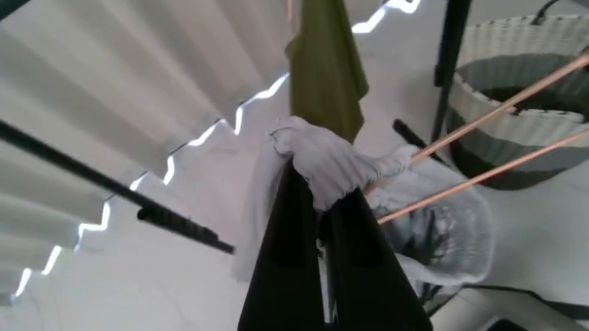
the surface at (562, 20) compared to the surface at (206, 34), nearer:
The surface at (562, 20)
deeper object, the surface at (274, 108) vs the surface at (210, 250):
The surface at (274, 108)
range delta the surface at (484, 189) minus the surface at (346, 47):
45.7 cm
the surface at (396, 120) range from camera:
137.2 cm
